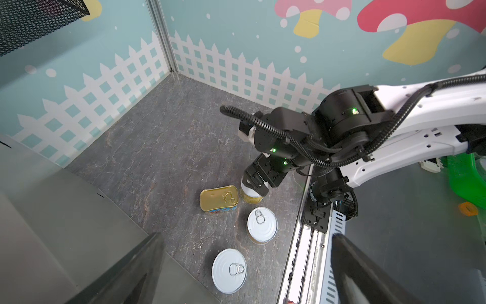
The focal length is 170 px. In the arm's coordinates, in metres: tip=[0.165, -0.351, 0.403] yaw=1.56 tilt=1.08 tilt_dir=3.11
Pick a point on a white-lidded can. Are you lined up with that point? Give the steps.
White-lidded can: at (230, 263)
Going straight down, the gripper lands at: (237, 267)
Offset right in the image: about -0.016 m
Offset up in the image: about 0.007 m
Image right, in the arm's axes = (cos(yaw), sin(yaw)) = (cos(1.56), sin(1.56)) = (0.011, 1.000)
Image up, in the arm's axes = (-sin(yaw), cos(yaw)) = (-1.000, 0.011)
Move = offset right * image right + offset up * image up = -0.016 * (0.011, 1.000) + 0.007 * (-1.000, 0.011) = (-0.007, -0.016) m
New position = tip + move = (0.165, -0.351) + (-0.007, -0.016) = (0.158, -0.367) m
Distance to move = sqrt((-0.007)^2 + (-0.016)^2) = 0.017 m
Lined up (within 0.02 m)? 0.017 < 0.02, so yes
